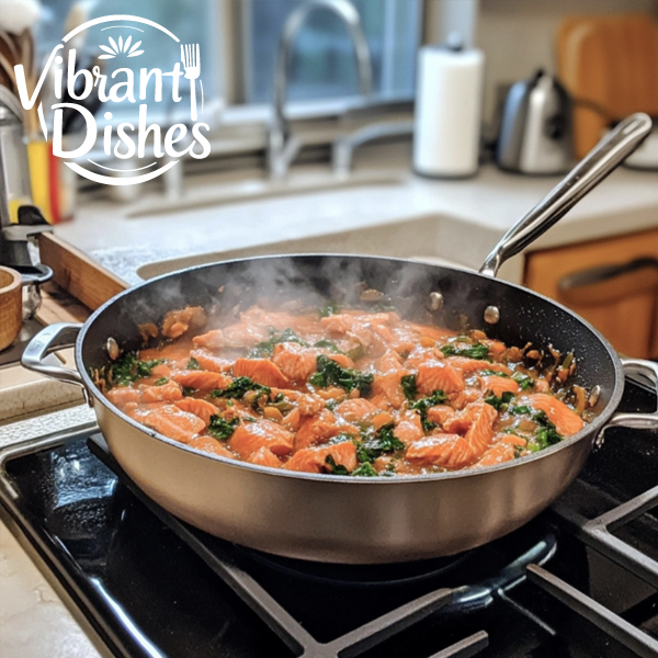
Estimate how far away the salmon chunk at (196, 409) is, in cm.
97.3
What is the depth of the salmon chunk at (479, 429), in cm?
94.7
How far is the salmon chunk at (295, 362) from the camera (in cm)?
110.0
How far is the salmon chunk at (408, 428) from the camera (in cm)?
94.6
